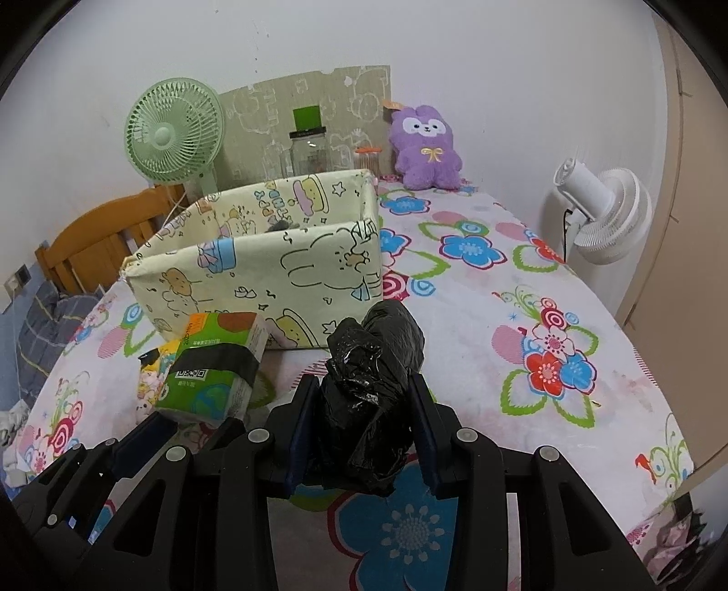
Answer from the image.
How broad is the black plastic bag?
roughly 1.2 in
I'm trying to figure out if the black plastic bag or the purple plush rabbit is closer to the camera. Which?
the black plastic bag
